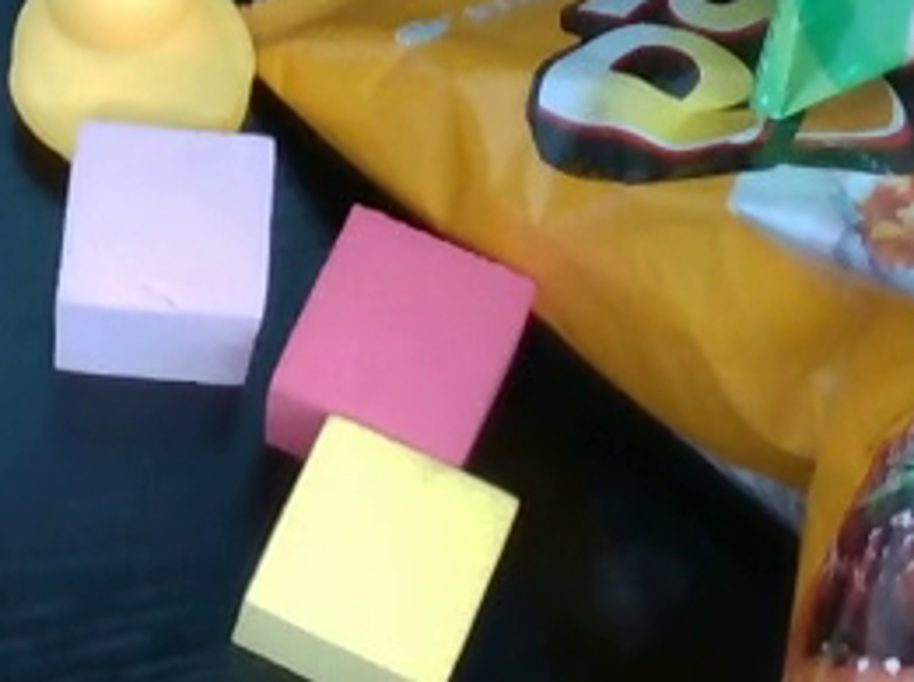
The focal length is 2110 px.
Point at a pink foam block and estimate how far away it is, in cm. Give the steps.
Position in the image: (404, 337)
Edge pixels: (302, 318), (490, 402)
Apparent span = √((490 - 302)² + (402 - 318)²) = 206 px
Actual span ≈ 3.7 cm
Depth = focal length · actual span / apparent span = 2110 · 3.7 / 206 = 37.9 cm
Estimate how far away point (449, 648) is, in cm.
33.7
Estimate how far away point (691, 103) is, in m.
0.360
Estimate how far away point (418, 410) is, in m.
0.363
